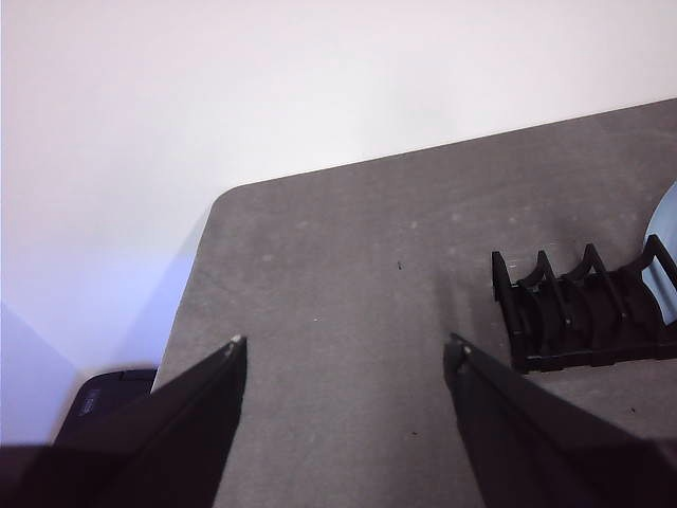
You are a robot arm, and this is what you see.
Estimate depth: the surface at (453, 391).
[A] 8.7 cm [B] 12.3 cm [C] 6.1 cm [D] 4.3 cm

B

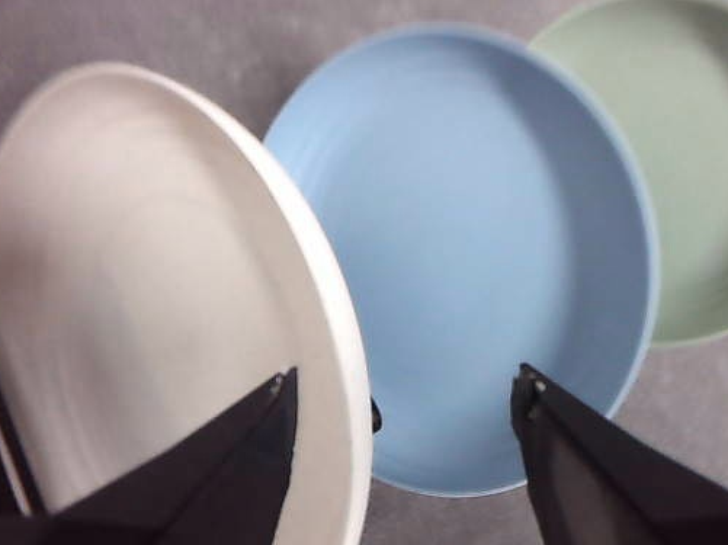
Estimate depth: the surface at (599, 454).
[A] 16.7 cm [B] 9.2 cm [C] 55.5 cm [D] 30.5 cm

B

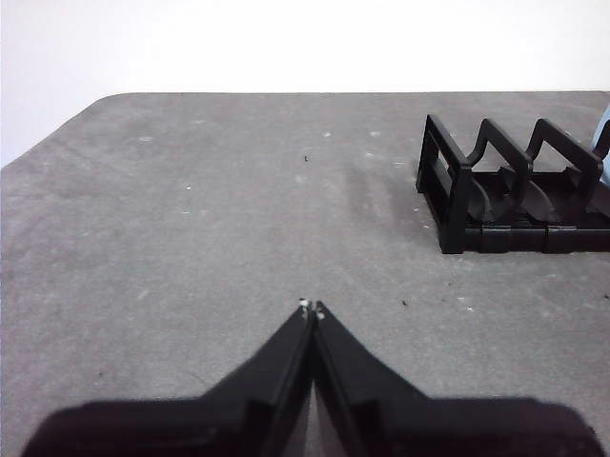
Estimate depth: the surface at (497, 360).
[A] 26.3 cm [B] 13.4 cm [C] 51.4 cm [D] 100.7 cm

A

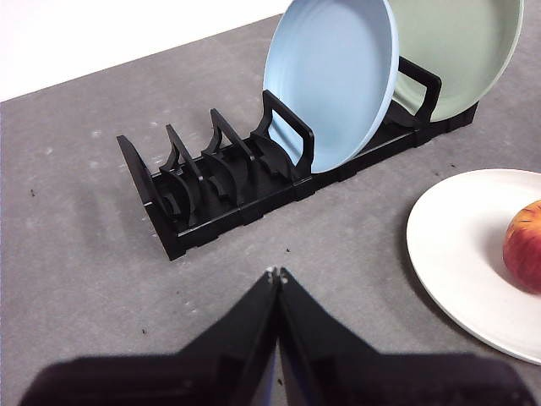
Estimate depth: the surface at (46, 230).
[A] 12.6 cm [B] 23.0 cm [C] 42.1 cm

C

